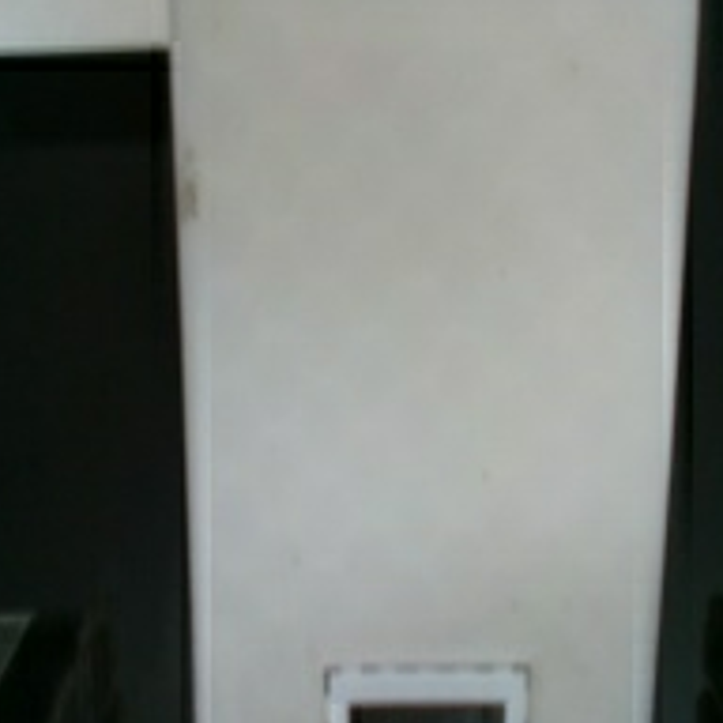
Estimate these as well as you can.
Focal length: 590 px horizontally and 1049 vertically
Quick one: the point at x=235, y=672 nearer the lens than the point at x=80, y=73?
yep
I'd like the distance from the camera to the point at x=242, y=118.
roughly 64 millimeters
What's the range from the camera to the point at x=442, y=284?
roughly 68 millimeters
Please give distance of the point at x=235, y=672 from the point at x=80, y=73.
roughly 184 millimeters
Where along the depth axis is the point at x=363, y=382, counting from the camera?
roughly 69 millimeters
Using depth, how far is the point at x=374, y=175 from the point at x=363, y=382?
roughly 13 millimeters
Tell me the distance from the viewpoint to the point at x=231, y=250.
roughly 66 millimeters
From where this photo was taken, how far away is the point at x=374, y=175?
roughly 66 millimeters
